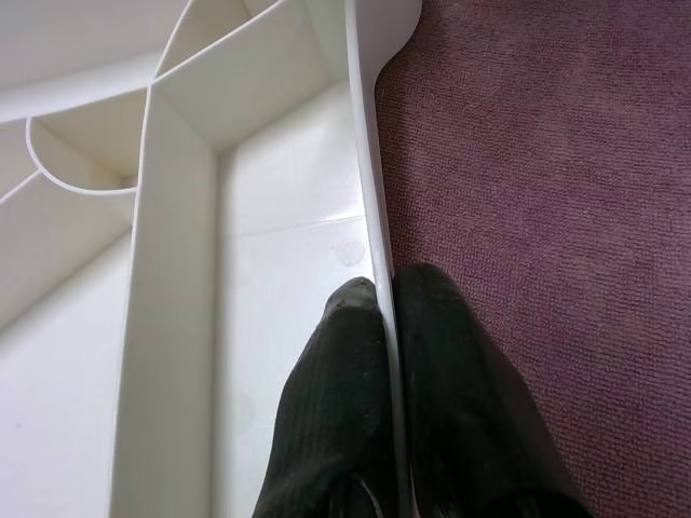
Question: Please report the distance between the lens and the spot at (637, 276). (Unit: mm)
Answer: 105

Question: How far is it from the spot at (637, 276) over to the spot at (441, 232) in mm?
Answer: 49

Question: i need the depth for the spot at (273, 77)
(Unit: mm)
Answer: 149

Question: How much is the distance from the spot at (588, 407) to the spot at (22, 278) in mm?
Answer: 192

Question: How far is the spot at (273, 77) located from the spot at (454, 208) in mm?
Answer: 78

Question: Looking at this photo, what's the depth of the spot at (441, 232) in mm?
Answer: 122

